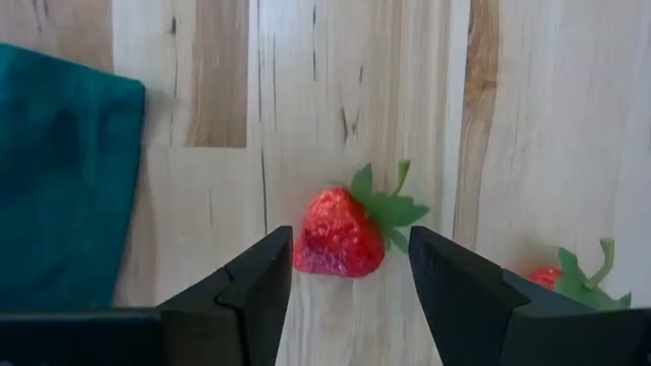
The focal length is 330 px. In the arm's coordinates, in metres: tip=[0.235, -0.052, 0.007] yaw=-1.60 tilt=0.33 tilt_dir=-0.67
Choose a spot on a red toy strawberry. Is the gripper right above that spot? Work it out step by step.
Red toy strawberry: pixel (343, 231)
Where the gripper would land: (355, 240)
Error right in the picture ≈ -0.004 m
Error up in the picture ≈ 0.003 m
Picture right, in the arm's axes = (cos(yaw), sin(yaw)) = (cos(-1.60), sin(-1.60)) = (-0.029, -1.000)
Picture up, in the arm's axes = (-sin(yaw), cos(yaw)) = (1.000, -0.029)
Move = error right × picture right + error up × picture up = -0.004 × (-0.029, -1.000) + 0.003 × (1.000, -0.029) = (0.003, 0.004) m
Target = tip + move = (0.235, -0.052) + (0.003, 0.004) = (0.238, -0.048) m
Distance to move = √(0.003² + 0.004²) = 0.005 m
Lined up (within 0.02 m)? 0.005 < 0.02, so yes
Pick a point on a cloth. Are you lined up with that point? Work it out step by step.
Cloth: pixel (62, 173)
Where the gripper would land: (355, 240)
Error right in the picture ≈ -0.094 m
Error up in the picture ≈ 0.024 m
Picture right, in the arm's axes = (cos(yaw), sin(yaw)) = (cos(-1.60), sin(-1.60)) = (-0.029, -1.000)
Picture up, in the arm's axes = (-sin(yaw), cos(yaw)) = (1.000, -0.029)
Move = error right × picture right + error up × picture up = -0.094 × (-0.029, -1.000) + 0.024 × (1.000, -0.029) = (0.027, 0.093) m
Target = tip + move = (0.235, -0.052) + (0.027, 0.093) = (0.262, 0.041) m
Distance to move = √(0.027² + 0.093²) = 0.097 m
Lined up (within 0.02 m)? 0.097 ≥ 0.02, so no
